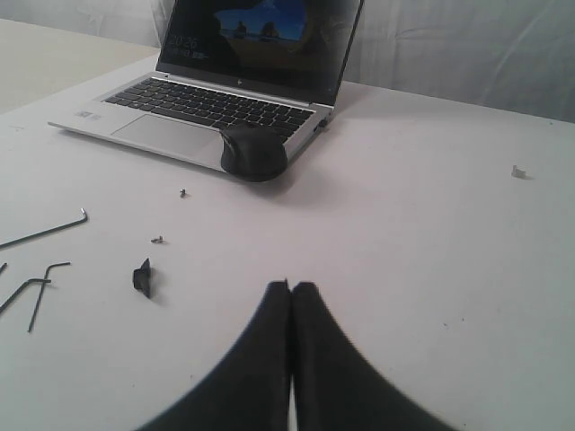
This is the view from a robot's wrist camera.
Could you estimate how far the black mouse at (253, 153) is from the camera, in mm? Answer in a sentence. Relative to the camera, the black mouse at (253, 153) sits at a depth of 440 mm.
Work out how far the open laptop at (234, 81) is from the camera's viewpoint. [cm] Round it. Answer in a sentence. In camera coordinates, the open laptop at (234, 81) has a depth of 65 cm.
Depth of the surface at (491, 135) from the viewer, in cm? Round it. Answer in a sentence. Seen from the camera, the surface at (491, 135) lies at a depth of 59 cm.
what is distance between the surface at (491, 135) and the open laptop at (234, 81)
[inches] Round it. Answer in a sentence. Taking depth into account, the surface at (491, 135) and the open laptop at (234, 81) are 14 in apart.
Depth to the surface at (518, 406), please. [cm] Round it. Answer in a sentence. From where the picture was taken, the surface at (518, 406) is about 27 cm away.
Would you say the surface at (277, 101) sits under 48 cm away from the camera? No
